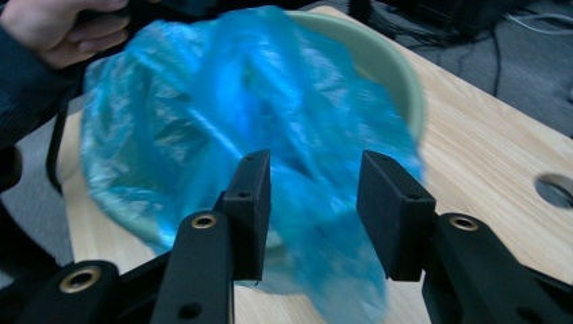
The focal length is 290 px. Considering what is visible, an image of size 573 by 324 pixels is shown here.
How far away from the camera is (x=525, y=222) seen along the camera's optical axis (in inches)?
12.61

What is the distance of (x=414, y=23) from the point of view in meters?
1.538

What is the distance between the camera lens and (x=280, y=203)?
147 millimetres

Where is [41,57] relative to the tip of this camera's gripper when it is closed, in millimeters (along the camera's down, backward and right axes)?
(-105, -162, -239)

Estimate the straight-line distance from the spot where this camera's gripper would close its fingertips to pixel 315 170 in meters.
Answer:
0.045

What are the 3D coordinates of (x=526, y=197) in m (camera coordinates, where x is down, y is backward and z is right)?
(0.042, -0.337, 0.278)

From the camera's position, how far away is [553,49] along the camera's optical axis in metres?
1.399

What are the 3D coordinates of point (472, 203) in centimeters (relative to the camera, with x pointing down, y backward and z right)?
(4.9, -34.0, 21.7)

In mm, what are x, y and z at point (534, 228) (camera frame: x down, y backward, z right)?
(73, -315, 268)

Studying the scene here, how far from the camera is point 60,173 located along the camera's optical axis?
437 mm

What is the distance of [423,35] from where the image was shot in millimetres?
1489

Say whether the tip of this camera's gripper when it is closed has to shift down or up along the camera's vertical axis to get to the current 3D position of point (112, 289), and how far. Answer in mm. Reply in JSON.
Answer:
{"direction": "down", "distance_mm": 17}

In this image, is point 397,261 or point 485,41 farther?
point 485,41

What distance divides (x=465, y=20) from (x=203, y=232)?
5.578 ft

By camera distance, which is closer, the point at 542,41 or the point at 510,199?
the point at 510,199

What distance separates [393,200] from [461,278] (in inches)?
0.97

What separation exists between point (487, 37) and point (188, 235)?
1914mm

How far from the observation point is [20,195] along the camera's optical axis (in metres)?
1.244

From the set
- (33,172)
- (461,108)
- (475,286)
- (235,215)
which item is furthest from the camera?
(33,172)

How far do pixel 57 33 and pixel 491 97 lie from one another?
541 mm

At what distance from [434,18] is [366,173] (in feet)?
5.481

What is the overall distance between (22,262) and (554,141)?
0.764 meters

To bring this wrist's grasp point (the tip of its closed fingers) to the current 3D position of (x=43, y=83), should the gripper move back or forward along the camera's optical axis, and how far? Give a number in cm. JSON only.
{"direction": "forward", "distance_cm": 17.1}

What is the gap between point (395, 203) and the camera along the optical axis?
7.5cm

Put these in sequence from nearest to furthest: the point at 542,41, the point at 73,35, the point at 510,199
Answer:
the point at 73,35 → the point at 510,199 → the point at 542,41

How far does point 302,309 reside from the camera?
292 millimetres
